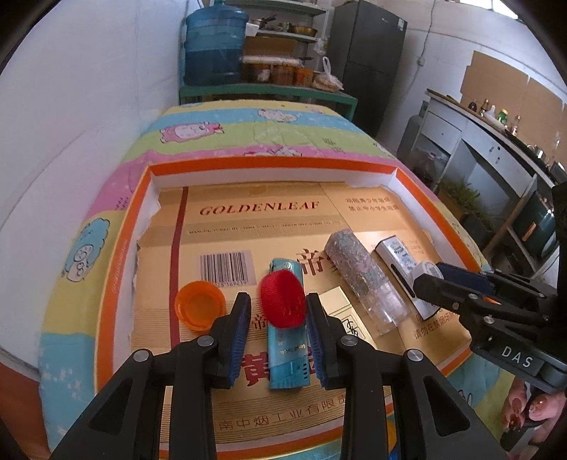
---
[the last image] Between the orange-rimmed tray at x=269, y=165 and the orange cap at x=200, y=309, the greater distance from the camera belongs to the orange-rimmed tray.
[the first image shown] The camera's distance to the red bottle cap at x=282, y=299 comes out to 11.5 centimetres.
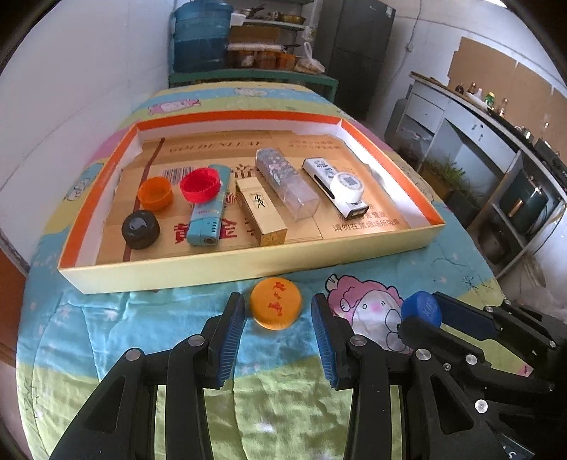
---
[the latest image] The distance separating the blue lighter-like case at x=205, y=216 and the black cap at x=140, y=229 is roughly 5.0 centimetres.
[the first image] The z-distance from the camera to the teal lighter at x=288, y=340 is 11.1 centimetres.
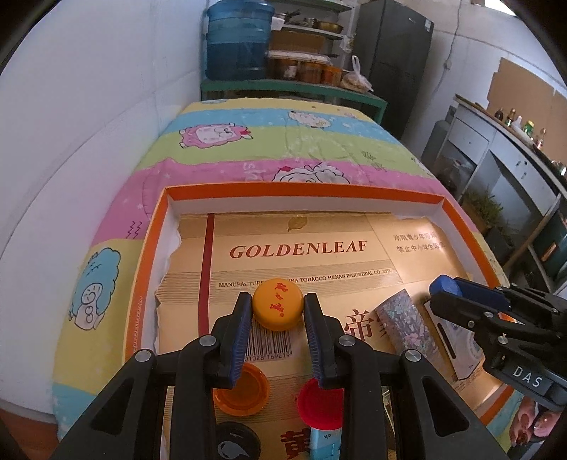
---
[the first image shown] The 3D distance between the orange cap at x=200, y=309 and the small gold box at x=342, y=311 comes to 8.3 centimetres.
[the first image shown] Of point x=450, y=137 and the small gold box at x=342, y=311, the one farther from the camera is point x=450, y=137.
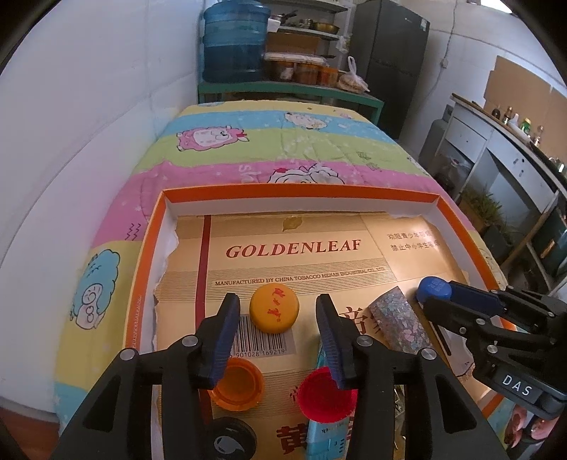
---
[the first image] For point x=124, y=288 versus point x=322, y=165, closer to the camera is point x=124, y=288.
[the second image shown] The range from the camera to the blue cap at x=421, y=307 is 10.6 centimetres.
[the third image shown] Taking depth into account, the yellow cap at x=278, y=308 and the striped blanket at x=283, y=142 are 26.6 centimetres apart.
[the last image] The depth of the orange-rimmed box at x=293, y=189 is 18.4 centimetres.
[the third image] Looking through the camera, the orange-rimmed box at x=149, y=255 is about 12.3 centimetres away.
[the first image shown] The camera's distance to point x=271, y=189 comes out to 22.3 centimetres.
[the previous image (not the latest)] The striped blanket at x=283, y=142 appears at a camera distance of 30.4 centimetres.
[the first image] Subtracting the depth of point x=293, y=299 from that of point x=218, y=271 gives 2.7 centimetres.
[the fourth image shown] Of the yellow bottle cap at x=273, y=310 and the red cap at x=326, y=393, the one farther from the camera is the yellow bottle cap.
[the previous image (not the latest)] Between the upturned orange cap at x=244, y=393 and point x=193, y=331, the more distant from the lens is point x=193, y=331.
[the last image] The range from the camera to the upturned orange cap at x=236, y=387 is 9.6 centimetres.
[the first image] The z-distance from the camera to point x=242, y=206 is 19.8 centimetres.
